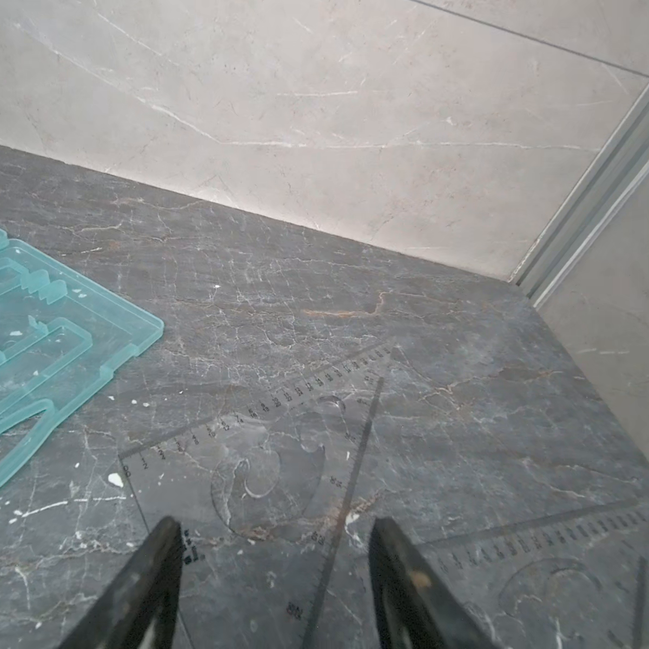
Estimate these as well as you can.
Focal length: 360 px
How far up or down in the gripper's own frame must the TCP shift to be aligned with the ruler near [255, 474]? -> down: 7.5 centimeters
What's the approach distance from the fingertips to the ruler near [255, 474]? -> approx. 8.7 centimeters
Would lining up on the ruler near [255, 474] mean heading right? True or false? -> false
